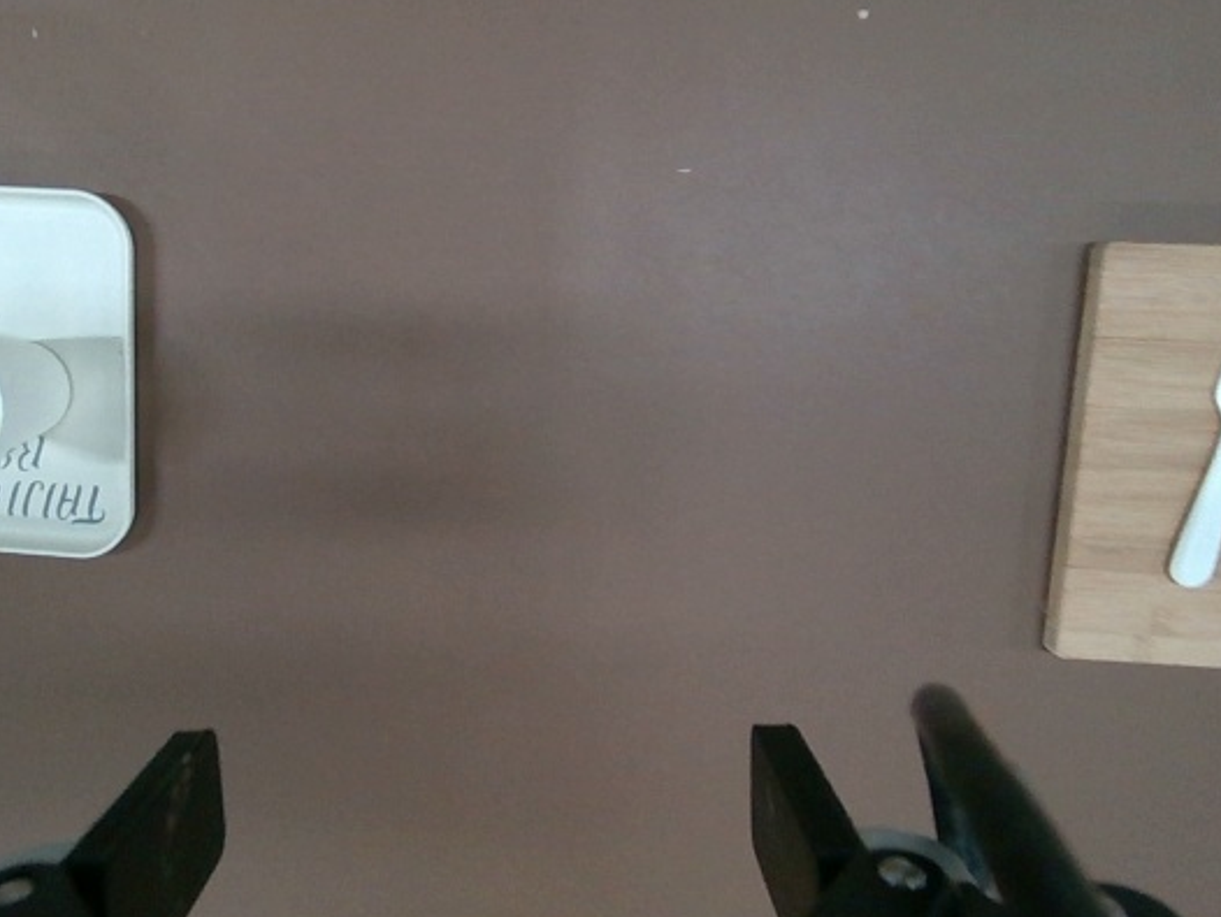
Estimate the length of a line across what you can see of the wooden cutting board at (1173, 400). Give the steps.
Physical span ≈ 23.7 cm
Edges: (1162, 662), (1181, 247)
Span in pixels = sqrt((1181 - 1162)^2 + (662 - 247)^2) = 415 px
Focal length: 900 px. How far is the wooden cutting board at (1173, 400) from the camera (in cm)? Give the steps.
Distance = focal length * physical span / span in pixels = 900 * 23.7 / 415 = 51.4 cm
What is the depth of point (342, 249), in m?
0.525
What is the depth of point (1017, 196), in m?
0.499
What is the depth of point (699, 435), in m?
0.527
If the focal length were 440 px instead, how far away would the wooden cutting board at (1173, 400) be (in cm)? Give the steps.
Distance = focal length * physical span / span in pixels = 440 * 23.7 / 415 = 25.1 cm
